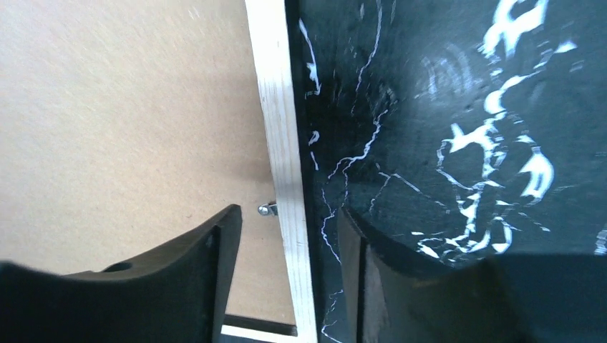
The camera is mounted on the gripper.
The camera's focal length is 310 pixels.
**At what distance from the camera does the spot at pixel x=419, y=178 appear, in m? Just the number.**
0.160

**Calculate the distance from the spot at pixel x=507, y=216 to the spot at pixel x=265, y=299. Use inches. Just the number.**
6.7

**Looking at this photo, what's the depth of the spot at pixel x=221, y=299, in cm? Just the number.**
11.7

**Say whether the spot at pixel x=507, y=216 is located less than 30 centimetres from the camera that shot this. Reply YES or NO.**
YES

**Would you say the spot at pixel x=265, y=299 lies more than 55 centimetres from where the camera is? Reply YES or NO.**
NO

